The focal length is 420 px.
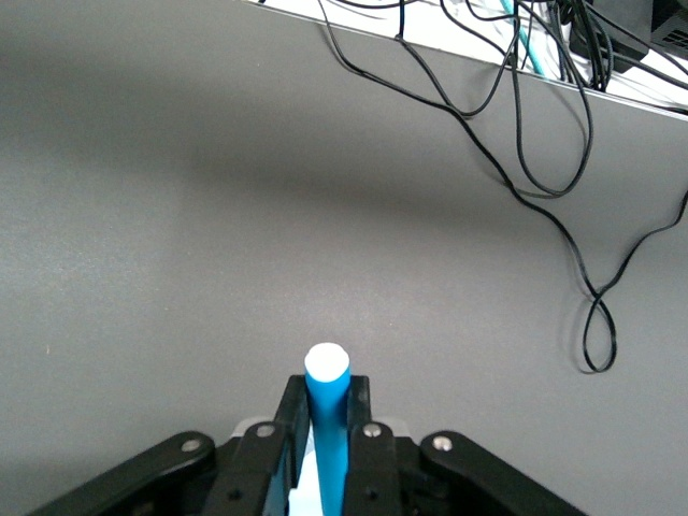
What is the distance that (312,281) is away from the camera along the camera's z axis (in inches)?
13.84

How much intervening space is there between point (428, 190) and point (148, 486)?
347mm

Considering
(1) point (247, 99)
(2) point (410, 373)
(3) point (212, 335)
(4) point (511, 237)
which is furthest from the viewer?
(4) point (511, 237)

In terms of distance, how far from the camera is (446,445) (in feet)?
0.355

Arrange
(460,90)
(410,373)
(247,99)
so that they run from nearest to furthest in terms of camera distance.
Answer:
(410,373) → (247,99) → (460,90)

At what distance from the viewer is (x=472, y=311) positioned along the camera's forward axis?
0.377 m

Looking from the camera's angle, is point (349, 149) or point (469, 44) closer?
point (349, 149)

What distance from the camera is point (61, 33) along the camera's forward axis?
35.7 centimetres

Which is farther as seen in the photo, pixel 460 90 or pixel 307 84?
pixel 460 90

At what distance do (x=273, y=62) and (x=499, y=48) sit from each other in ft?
0.831

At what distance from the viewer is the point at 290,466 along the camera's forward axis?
0.125 m

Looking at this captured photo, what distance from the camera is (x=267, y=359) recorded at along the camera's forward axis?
328 millimetres

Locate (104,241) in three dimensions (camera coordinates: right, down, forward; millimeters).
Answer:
(-189, -14, 323)

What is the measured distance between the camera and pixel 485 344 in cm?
37.2

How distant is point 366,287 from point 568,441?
22.7cm

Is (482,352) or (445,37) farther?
(445,37)

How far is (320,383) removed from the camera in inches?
5.55

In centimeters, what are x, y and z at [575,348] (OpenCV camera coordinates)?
(21.7, 8.5, 39.1)

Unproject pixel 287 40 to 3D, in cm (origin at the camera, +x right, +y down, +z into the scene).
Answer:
(-5.8, -21.5, 40.4)

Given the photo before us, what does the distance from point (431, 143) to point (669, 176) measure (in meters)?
0.292

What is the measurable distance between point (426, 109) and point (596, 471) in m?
0.373

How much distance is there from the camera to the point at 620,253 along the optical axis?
430 mm

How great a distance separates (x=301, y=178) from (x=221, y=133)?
0.080 m
